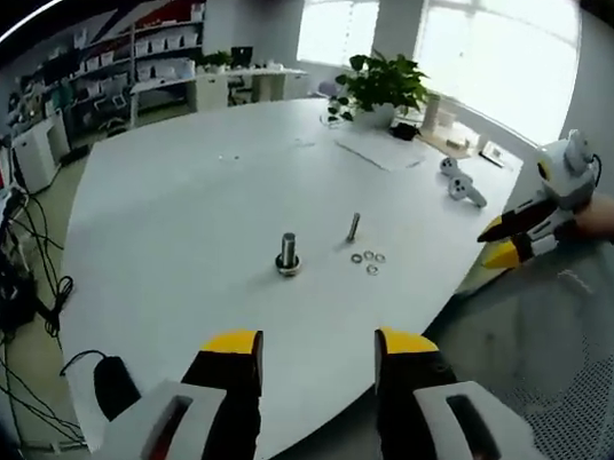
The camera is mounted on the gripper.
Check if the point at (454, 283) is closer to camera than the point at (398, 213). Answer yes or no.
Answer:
yes
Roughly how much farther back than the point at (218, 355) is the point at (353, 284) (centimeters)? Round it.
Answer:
27cm
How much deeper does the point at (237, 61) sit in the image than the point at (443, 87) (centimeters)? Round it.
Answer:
99cm
